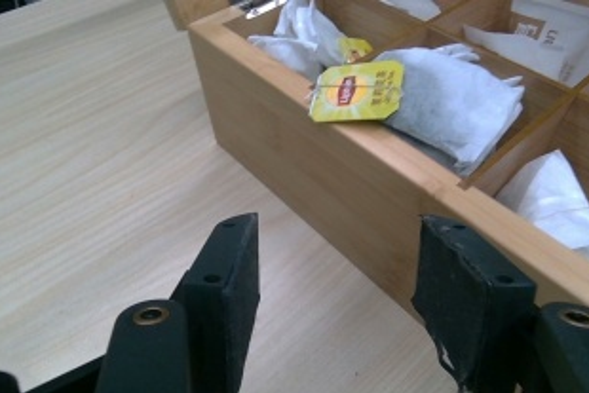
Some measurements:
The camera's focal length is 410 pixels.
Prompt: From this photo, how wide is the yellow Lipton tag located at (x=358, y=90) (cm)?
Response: Approximately 3.3 cm

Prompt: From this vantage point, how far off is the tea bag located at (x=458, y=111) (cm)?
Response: Approximately 14.1 cm

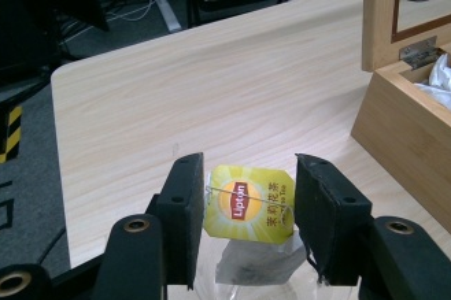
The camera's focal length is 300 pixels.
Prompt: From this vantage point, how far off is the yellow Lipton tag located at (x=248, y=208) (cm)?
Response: Approximately 10.7 cm

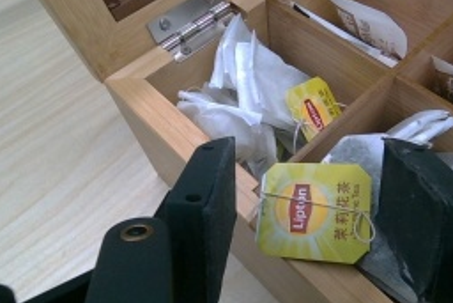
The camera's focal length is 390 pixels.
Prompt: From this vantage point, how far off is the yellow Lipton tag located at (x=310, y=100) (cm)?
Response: Approximately 15.8 cm

